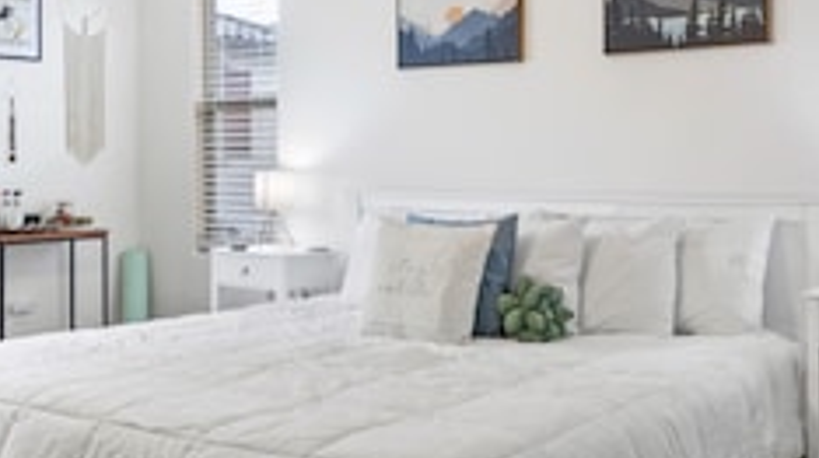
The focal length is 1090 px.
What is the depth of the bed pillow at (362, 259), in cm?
425.8
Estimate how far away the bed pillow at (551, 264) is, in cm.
377.3
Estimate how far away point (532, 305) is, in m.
3.494
